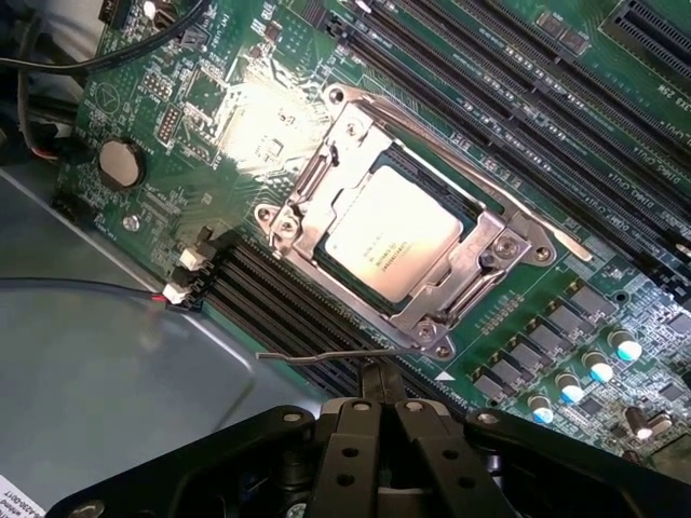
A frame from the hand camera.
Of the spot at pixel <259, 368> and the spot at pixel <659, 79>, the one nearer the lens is the spot at pixel <659, 79>.
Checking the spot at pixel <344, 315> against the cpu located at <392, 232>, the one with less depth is the cpu located at <392, 232>.
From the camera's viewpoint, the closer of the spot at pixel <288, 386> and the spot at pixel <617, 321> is the spot at pixel <617, 321>.
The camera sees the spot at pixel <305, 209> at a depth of 171 millimeters.
